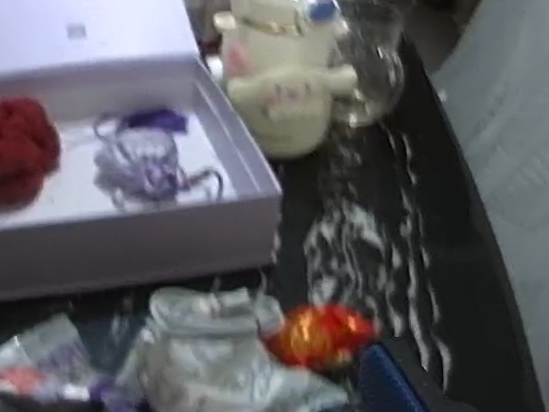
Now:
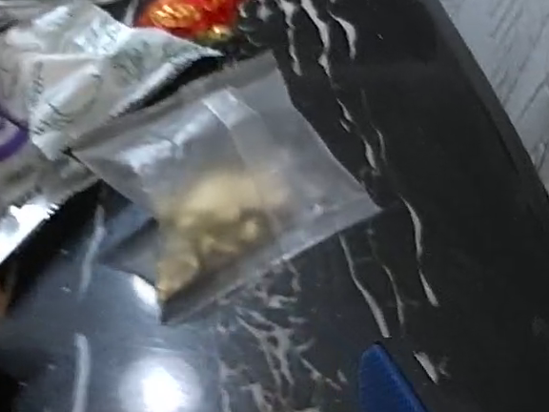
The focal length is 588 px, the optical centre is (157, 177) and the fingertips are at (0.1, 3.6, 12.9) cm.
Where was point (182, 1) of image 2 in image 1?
[318, 326]
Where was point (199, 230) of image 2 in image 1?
out of view
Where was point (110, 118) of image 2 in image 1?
out of view
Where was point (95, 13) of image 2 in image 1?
[256, 353]
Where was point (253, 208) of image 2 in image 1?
out of view
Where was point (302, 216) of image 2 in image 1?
out of view
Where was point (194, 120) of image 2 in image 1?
out of view
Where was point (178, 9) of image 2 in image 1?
[315, 335]
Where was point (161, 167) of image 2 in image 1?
out of view
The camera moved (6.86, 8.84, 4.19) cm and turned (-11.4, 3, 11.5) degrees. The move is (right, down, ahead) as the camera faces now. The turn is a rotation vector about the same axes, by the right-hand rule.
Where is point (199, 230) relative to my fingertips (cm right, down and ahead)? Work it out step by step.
In image 1: out of view, so can't triangulate
Estimated depth ≈ 20.1 cm
Right of the camera = (x - centre x) · depth / focal length = (199 - 157) · 20.1 / 588 = 1.4 cm
Down from the camera = (y - centre y) · depth / focal length = (230 - 177) · 20.1 / 588 = 1.8 cm
From the fingertips = (right, down, depth) - fingertips = (1.4, 1.8, 20.1) - (0.1, 3.6, 12.9) = (1.3, -1.8, 7.2) cm
Would closing now pinch that exact spot? no
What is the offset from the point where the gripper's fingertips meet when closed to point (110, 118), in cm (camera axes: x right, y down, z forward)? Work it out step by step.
In image 1: out of view, so can't triangulate
Estimated depth ≈ 22.8 cm
Right of the camera = (x - centre x) · depth / focal length = (110 - 157) · 22.8 / 588 = -1.8 cm
Down from the camera = (y - centre y) · depth / focal length = (118 - 177) · 22.8 / 588 = -2.3 cm
From the fingertips = (right, down, depth) - fingertips = (-1.8, -2.3, 22.8) - (0.1, 3.6, 12.9) = (-1.9, -5.9, 9.9) cm
Would closing now pinch that exact spot? no
